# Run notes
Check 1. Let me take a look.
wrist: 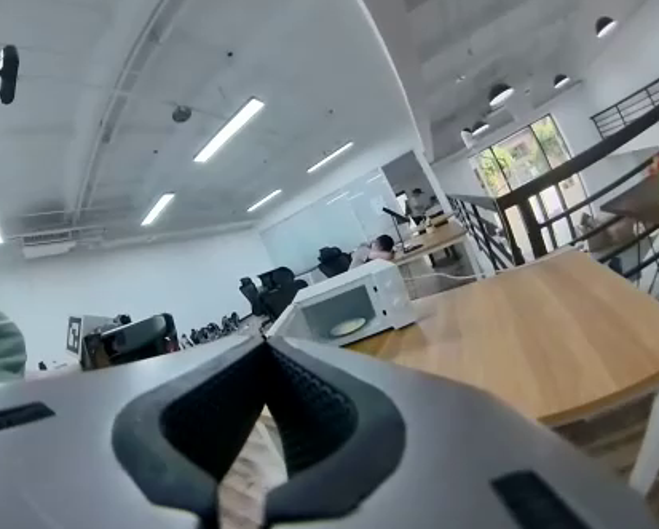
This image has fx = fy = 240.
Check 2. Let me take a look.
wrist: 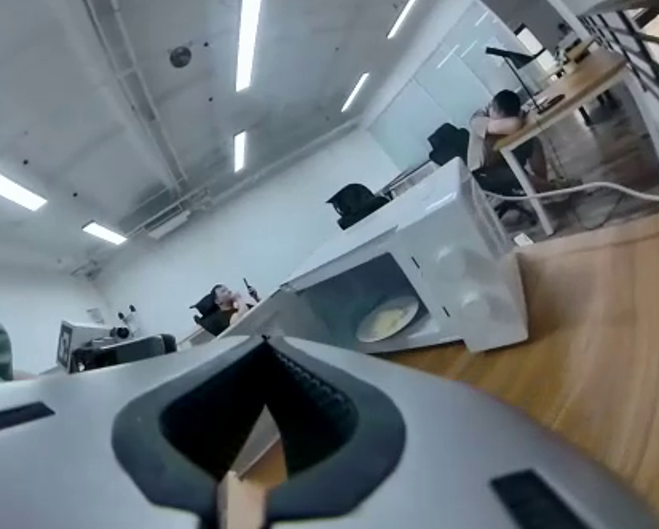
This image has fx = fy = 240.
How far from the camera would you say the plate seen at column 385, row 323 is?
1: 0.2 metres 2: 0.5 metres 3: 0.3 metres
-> 2
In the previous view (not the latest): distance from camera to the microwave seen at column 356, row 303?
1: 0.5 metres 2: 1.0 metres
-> 2
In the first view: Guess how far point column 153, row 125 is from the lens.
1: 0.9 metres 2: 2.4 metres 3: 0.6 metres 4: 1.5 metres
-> 2
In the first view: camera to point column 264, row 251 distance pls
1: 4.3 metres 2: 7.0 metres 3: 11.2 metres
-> 2
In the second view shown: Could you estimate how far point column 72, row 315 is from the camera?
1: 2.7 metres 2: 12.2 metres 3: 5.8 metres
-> 1
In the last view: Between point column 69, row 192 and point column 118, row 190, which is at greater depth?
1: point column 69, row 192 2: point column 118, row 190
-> 2
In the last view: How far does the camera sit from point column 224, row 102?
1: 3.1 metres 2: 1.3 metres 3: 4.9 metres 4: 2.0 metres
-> 1
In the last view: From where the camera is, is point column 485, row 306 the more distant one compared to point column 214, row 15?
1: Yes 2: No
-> 2
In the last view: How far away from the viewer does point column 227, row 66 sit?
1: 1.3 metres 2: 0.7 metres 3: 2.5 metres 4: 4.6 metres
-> 3
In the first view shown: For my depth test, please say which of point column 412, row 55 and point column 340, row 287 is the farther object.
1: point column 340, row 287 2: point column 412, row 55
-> 2
